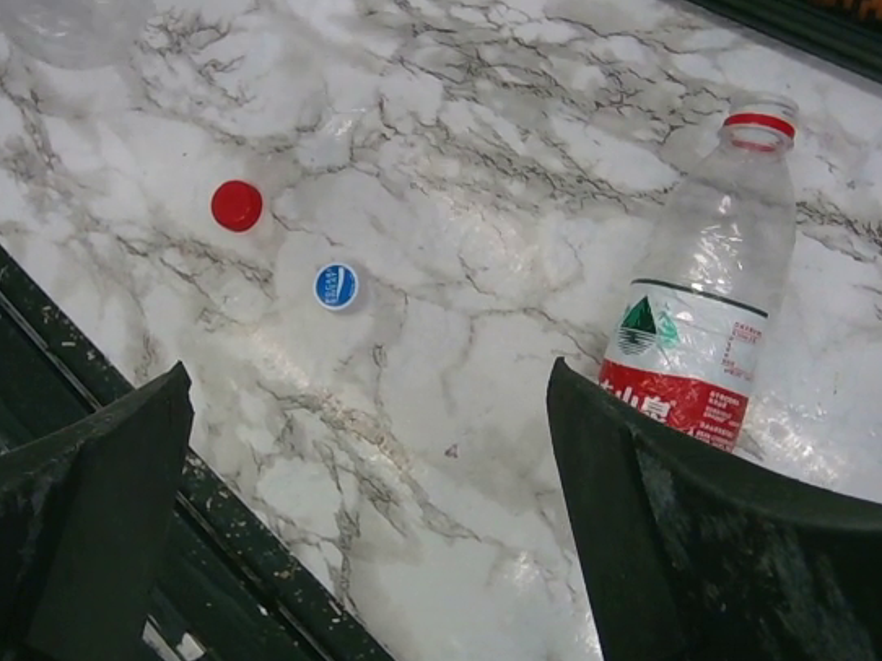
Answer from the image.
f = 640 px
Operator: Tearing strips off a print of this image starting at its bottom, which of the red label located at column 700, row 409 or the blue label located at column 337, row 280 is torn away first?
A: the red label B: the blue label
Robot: A: the red label
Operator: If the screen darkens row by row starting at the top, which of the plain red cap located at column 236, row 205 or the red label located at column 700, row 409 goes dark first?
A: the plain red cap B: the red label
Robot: A: the plain red cap
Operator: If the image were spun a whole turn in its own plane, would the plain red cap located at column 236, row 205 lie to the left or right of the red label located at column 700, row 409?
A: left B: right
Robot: A: left
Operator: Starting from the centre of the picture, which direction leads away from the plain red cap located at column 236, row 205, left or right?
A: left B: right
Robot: B: right
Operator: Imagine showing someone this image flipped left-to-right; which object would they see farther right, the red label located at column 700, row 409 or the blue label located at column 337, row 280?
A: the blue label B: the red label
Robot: A: the blue label
